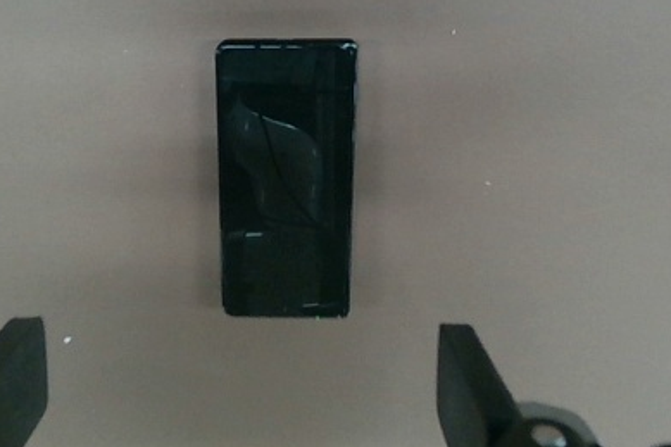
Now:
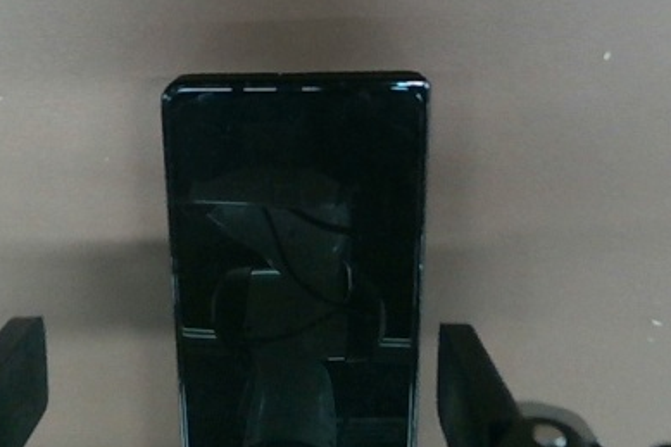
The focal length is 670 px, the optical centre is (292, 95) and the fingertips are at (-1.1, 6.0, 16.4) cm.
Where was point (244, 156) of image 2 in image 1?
[259, 84]
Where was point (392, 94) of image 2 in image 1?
[340, 51]
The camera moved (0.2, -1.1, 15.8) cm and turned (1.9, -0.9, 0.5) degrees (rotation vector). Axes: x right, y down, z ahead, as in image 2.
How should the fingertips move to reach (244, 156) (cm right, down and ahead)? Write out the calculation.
Same point in image 1: (259, 84)
Lens distortion: small
Without the rotation = (259, 84) rotated by (-1.9, 0.9, -0.5) degrees = (270, 106)
Shift in y = 106 − 156 = -50 px
Pixels from centre = 106 − 95 = 11 px
Depth = (focal length × move down − pixels from centre × move ahead) ÷ shift = (670 × (-1.1) − 11 × 15.8) ÷ (-50) = (-737 − 173.8) ÷ (-50) = -910.8 ÷ (-50) = 18.2 cm
Right of the camera = (x − centre x) × depth ÷ focal length = (244 − 292) × 18.2 ÷ 670 = -1.3 cm
Down from the camera = (y − centre y) × depth ÷ focal length = (156 − 95) × 18.2 ÷ 670 = 1.7 cm
Offset = (right, down, depth) − fingertips = (-1.3, 1.7, 18.2) − (-1.1, 6.0, 16.4) = (-0.2, -4.3, 1.8) cm
Between the fingers? no
